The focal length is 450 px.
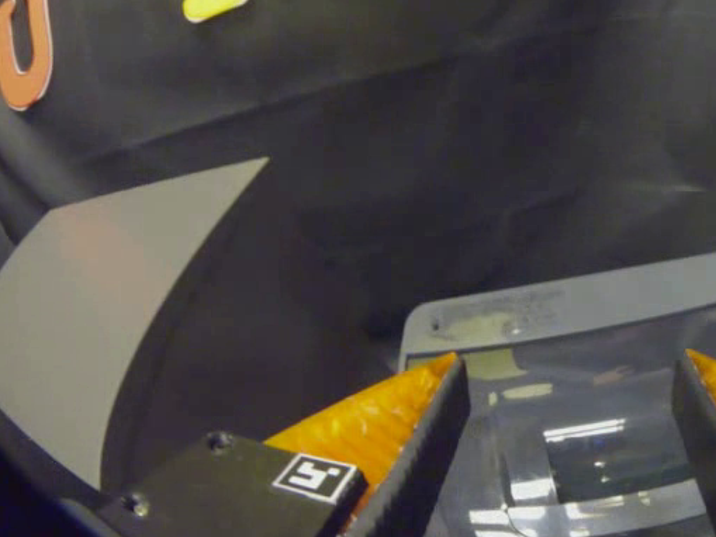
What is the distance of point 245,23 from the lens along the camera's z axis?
0.562m

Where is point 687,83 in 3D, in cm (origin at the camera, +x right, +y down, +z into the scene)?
(46.0, -31.0, 47.4)

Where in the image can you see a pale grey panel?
[78, 307]

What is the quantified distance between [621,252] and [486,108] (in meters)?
0.427

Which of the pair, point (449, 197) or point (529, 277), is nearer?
point (449, 197)

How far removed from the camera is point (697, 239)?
2.081ft

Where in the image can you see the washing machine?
(591, 461)

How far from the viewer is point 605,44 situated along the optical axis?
49.3 cm

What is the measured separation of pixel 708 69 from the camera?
1.421 ft

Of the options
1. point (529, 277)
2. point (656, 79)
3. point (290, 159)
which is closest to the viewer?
point (656, 79)

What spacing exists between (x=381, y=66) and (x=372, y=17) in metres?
0.084

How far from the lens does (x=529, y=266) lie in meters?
0.839

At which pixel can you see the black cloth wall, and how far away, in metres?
(543, 123), 0.610 metres

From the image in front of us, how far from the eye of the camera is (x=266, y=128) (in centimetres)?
69.0

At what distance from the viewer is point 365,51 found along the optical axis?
573 millimetres

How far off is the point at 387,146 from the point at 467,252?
28.1cm

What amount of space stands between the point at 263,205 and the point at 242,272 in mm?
65

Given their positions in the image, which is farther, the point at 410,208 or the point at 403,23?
the point at 410,208

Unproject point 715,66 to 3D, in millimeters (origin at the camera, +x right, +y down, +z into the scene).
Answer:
(476, -325, 422)

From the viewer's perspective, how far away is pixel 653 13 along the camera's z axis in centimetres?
43.4
